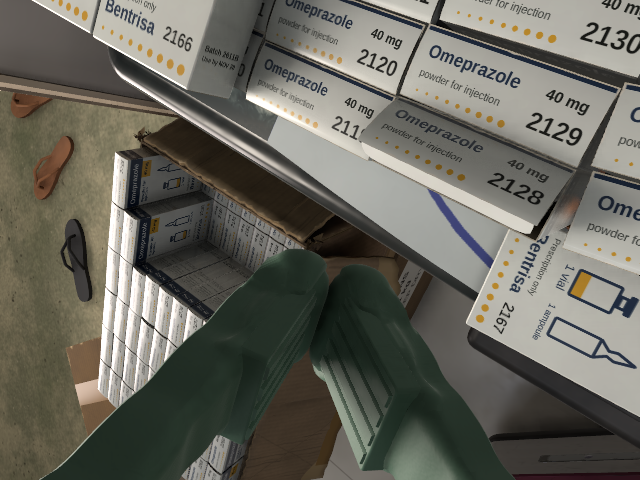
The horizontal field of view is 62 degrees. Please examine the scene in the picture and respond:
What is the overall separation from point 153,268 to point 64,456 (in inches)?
57.22

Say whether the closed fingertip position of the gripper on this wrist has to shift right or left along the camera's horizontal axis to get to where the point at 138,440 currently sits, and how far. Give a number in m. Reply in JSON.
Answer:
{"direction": "left", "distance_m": 0.024}

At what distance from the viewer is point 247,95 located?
0.726 feet

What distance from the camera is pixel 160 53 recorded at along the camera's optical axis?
0.690 ft

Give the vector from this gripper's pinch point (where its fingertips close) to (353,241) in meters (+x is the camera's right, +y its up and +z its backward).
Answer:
(0.039, 0.014, -0.474)

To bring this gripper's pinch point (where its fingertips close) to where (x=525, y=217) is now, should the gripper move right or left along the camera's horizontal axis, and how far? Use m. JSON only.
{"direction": "right", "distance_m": 0.059}

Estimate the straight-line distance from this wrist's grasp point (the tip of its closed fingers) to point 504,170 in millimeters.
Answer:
72

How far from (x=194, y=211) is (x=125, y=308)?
0.507 ft

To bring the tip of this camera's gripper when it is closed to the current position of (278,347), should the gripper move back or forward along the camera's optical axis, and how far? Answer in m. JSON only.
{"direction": "back", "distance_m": 0.037}

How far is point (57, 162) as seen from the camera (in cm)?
163.3

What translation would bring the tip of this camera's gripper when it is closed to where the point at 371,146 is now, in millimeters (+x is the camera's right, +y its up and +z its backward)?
(17, 47, -40)

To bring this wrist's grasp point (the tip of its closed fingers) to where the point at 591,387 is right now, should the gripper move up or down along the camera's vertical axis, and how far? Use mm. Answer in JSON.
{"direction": "down", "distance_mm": 53}

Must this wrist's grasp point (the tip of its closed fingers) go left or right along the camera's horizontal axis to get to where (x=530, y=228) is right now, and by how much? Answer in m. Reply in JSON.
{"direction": "right", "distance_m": 0.062}

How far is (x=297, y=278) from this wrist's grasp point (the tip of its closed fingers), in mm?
21

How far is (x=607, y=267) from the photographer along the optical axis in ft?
0.788

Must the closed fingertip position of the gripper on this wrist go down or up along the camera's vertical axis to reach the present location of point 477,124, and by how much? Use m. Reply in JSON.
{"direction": "up", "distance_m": 0.054}

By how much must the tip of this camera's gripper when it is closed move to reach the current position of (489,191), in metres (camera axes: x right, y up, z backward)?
(0.051, 0.031, -0.023)

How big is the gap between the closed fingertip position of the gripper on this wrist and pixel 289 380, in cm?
50.8

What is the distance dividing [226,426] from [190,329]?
534mm

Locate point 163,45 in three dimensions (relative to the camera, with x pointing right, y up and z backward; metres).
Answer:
(-0.062, 0.077, -0.209)
